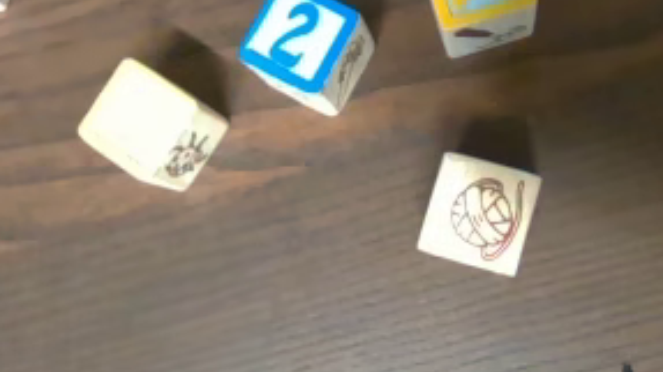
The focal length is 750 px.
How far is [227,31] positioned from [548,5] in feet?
0.372

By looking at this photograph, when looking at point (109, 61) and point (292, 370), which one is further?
point (109, 61)

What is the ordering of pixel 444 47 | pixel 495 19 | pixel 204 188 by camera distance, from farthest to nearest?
pixel 204 188 > pixel 444 47 > pixel 495 19

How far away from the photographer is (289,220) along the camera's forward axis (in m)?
0.261

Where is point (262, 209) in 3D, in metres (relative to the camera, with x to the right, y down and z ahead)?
(-0.023, 0.008, 0.263)

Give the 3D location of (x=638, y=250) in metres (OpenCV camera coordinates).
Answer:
(0.100, 0.021, 0.235)

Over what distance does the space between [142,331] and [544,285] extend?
13.9cm

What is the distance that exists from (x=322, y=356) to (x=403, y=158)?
0.072 metres

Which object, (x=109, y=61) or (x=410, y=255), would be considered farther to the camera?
(x=109, y=61)

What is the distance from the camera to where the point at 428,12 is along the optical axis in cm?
26.0

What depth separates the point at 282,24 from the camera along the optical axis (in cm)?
23.7

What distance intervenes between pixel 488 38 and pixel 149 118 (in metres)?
0.111

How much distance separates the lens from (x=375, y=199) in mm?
255

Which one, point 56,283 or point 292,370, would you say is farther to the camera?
point 56,283

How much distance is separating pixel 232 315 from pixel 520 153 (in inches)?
4.43

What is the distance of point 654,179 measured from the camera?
237mm

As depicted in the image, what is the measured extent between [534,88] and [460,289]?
0.237 feet

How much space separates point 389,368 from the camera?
0.810ft

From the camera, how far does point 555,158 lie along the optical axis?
0.803ft

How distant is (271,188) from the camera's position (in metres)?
0.264

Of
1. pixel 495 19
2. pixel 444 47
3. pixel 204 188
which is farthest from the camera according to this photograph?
pixel 204 188

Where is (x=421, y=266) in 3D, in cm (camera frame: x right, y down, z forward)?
(3.1, 2.7, 24.9)

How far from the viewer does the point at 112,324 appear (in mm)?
269
